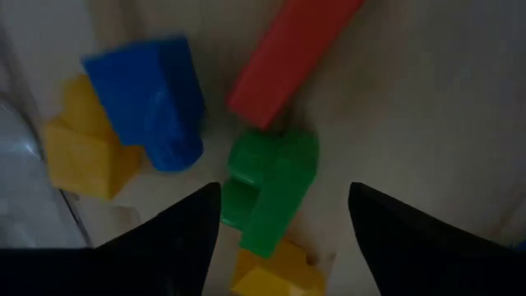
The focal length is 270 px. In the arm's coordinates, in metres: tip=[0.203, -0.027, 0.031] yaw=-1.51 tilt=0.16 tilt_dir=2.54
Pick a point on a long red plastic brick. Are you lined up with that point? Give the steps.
Long red plastic brick: at (288, 53)
Spot straight below the gripper: (290, 176)
Gap right in the picture ~ -0.003 m
Gap up in the picture ~ 0.052 m
Picture right, in the arm's axes = (cos(yaw), sin(yaw)) = (cos(-1.51), sin(-1.51)) = (0.061, -0.998)
Picture up, in the arm's axes = (-sin(yaw), cos(yaw)) = (0.998, 0.061)
Move = gap right * picture right + gap up * picture up = -0.003 * (0.061, -0.998) + 0.052 * (0.998, 0.061) = (0.052, 0.006) m
New position = tip + move = (0.203, -0.027) + (0.052, 0.006) = (0.255, -0.021) m
Distance to move = sqrt(0.052**2 + 0.006**2) = 0.052 m
Lined up (within 0.02 m)? 0.052 >= 0.02, so no
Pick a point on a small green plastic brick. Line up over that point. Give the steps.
Small green plastic brick: at (271, 185)
Spot straight below the gripper: (290, 176)
Gap right in the picture ~ -0.008 m
Gap up in the picture ~ -0.006 m
Picture right, in the arm's axes = (cos(yaw), sin(yaw)) = (cos(-1.51), sin(-1.51)) = (0.061, -0.998)
Picture up, in the arm's axes = (-sin(yaw), cos(yaw)) = (0.998, 0.061)
Move = gap right * picture right + gap up * picture up = -0.008 * (0.061, -0.998) + (-0.006) * (0.998, 0.061) = (-0.006, 0.008) m
New position = tip + move = (0.203, -0.027) + (-0.006, 0.008) = (0.197, -0.019) m
Distance to move = sqrt((-0.006)**2 + 0.008**2) = 0.010 m
Lined up to begin with (within 0.02 m)? 0.010 < 0.02, so yes
